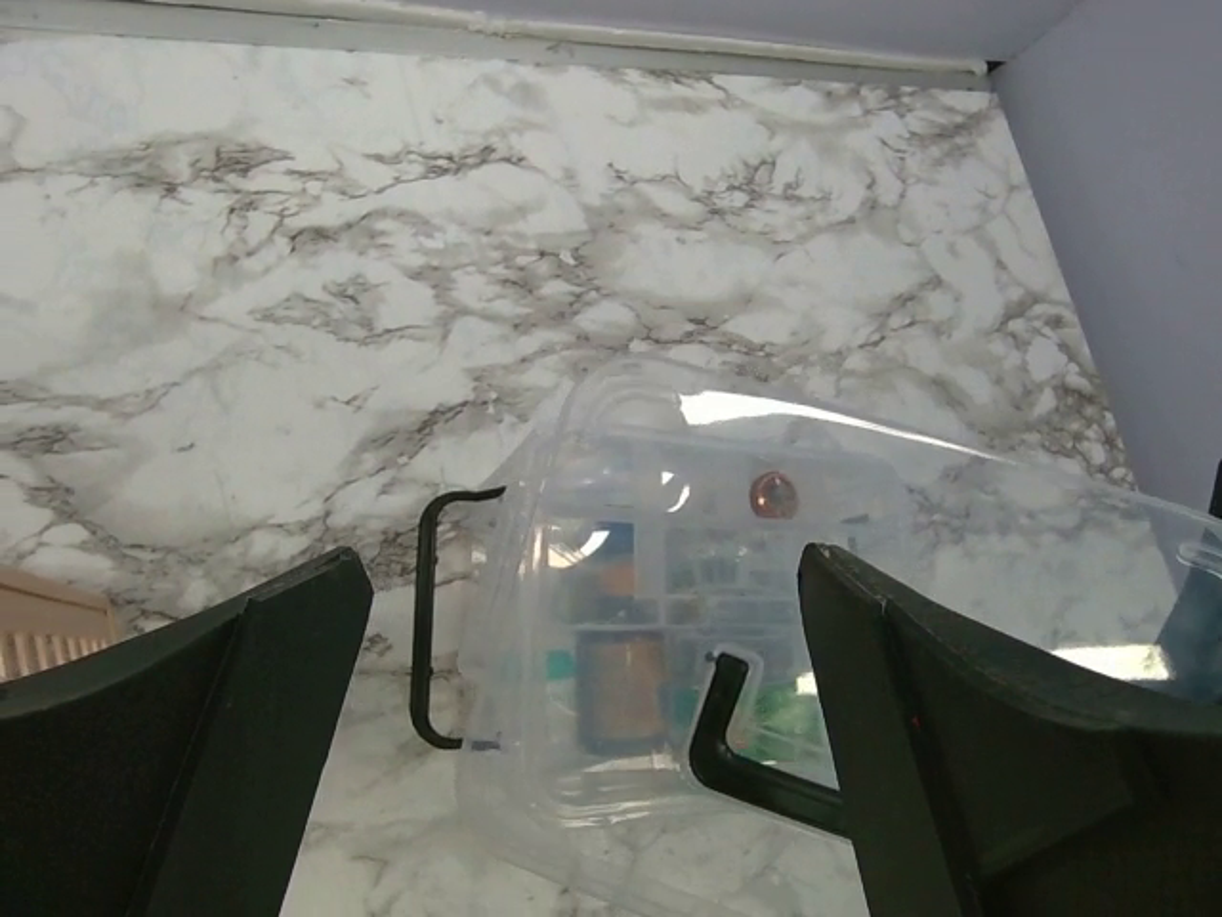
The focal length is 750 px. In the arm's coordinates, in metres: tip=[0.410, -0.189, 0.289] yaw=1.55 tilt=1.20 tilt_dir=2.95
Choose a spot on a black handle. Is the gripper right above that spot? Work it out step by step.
Black handle: pixel (732, 774)
Going straight down, the gripper lands at: (386, 640)
Offset right in the image ≈ 0.069 m
Offset up in the image ≈ -0.049 m
Image right, in the arm's axes = (cos(yaw), sin(yaw)) = (cos(1.55), sin(1.55)) = (0.021, 1.000)
Image up, in the arm's axes = (-sin(yaw), cos(yaw)) = (-1.000, 0.021)
Move = offset right × image right + offset up × image up = 0.069 × (0.021, 1.000) + (-0.049) × (-1.000, 0.021) = (0.050, 0.068) m
Goal = tip + move = (0.410, -0.189) + (0.050, 0.068) = (0.460, -0.121) m
Length of the move = √(0.050² + 0.068²) = 0.084 m
Lined up (within 0.02 m)? 0.084 ≥ 0.02, so no
